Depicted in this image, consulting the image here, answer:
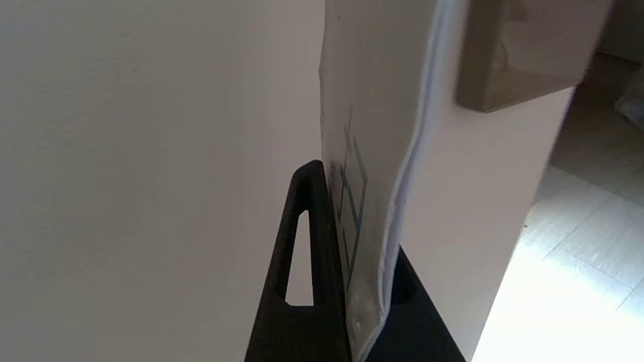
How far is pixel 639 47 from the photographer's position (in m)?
1.95

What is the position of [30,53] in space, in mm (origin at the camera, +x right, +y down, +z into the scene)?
(-98, -43, 138)

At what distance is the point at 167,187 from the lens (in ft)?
0.64

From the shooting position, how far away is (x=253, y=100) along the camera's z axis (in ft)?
0.63

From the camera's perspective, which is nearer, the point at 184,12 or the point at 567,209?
the point at 184,12

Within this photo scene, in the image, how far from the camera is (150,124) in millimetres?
173

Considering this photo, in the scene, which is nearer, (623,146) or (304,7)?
(304,7)

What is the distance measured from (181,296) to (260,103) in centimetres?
12.2

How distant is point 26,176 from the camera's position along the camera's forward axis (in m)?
0.16

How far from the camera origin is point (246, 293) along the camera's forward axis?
10.43 inches

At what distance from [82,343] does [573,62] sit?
0.32 m

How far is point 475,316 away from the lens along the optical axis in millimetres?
475

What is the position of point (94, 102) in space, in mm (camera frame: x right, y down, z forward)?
(-86, -30, 157)

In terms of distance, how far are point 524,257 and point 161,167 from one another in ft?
4.09

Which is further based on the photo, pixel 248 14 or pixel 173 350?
pixel 173 350

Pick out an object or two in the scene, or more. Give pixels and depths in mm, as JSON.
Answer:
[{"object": "sign", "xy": [366, 95], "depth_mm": 83}]

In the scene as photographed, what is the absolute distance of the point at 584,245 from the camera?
4.144ft

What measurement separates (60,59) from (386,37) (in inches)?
4.88
